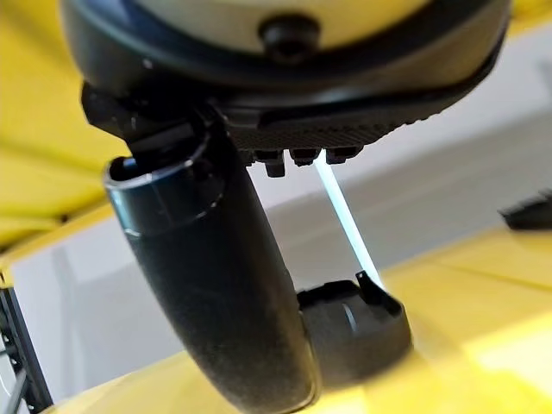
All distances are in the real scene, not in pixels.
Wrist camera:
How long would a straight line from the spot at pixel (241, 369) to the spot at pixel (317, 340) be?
Around 0.059 metres.
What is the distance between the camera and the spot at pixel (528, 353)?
Approximately 0.087 metres.
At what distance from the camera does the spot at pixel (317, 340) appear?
The spot at pixel (317, 340) sits about 0.113 metres away.
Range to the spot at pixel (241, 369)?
The camera is 0.064 metres from the spot at pixel (241, 369).
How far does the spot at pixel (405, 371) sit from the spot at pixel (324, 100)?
Roughly 0.117 metres in a straight line.
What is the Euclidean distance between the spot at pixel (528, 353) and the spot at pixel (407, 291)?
Estimated: 0.107 metres.
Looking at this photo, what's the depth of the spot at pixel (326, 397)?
It's 0.110 metres away.
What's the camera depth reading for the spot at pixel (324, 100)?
Roughly 0.047 metres.
